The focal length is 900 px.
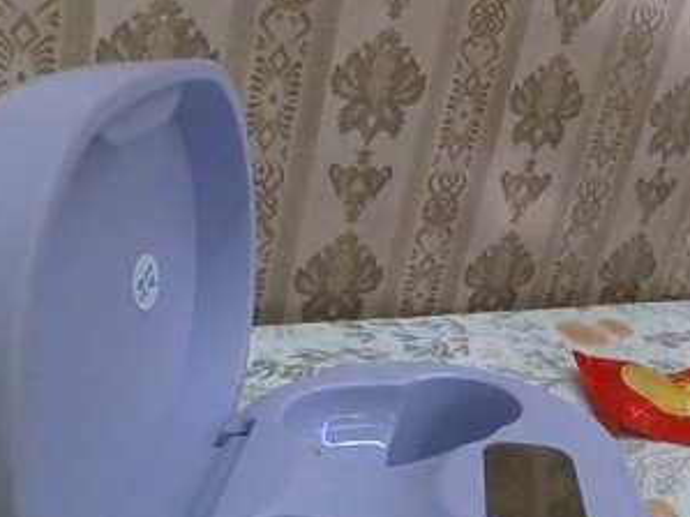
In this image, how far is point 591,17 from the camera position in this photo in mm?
626

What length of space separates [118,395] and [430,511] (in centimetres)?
3.0

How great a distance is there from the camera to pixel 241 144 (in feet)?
0.313

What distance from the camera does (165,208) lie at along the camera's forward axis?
3.57 inches

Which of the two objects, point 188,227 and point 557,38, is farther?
point 557,38

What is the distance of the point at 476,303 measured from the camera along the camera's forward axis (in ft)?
2.282

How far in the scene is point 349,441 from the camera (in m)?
0.097

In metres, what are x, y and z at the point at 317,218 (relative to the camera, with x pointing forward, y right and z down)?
(0.595, -0.017, -0.026)

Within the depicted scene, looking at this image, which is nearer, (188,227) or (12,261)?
(12,261)

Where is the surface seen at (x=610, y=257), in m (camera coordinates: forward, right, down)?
(0.745, 0.224, -0.001)

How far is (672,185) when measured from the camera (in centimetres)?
74.2

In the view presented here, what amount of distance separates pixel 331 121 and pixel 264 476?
1.638 feet

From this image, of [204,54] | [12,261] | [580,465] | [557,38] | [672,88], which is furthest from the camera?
[672,88]

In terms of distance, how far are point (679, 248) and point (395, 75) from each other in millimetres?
351

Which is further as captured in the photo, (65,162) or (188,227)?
(188,227)

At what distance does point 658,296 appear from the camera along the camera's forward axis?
798 millimetres

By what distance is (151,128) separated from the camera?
8.4 centimetres

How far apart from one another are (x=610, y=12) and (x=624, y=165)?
0.129 metres

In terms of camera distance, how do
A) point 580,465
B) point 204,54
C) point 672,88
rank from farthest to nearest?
point 672,88
point 204,54
point 580,465

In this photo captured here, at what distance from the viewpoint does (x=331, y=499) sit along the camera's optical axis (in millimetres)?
77

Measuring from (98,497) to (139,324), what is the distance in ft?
0.061

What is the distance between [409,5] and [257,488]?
513 millimetres

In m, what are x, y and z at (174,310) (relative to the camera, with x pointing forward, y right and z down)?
(0.095, -0.018, 0.005)
